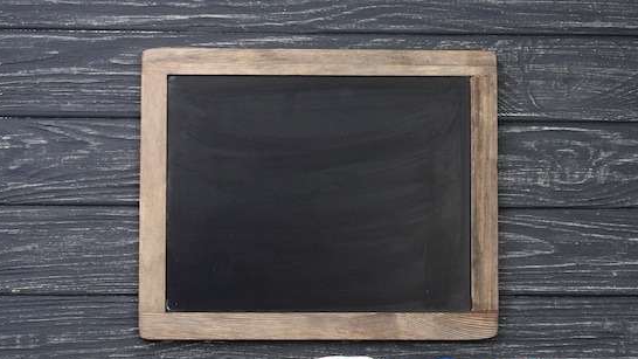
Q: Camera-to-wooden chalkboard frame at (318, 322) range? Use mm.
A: 704 mm
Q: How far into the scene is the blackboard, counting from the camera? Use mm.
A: 705 mm
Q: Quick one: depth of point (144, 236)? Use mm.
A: 703 mm
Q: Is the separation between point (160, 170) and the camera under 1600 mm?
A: Yep
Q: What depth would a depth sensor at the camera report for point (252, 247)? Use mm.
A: 703 mm
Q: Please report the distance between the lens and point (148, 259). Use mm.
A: 702 mm
